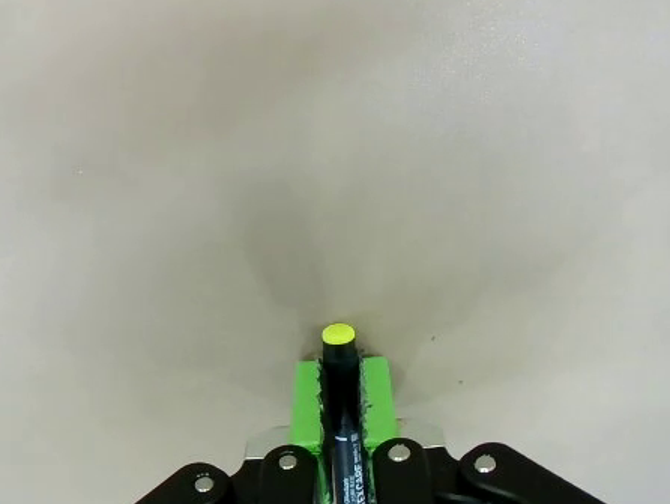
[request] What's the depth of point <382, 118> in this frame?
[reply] Its depth is about 13.3 cm.
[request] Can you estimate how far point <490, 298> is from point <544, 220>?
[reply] Best guess: 2.7 cm.
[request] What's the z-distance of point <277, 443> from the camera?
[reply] 11.7 cm.
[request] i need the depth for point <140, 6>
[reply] Somewhere near 12.3 cm.
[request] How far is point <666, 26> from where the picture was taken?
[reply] About 12.1 cm from the camera.
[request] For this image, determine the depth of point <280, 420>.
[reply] Approximately 16.6 cm.
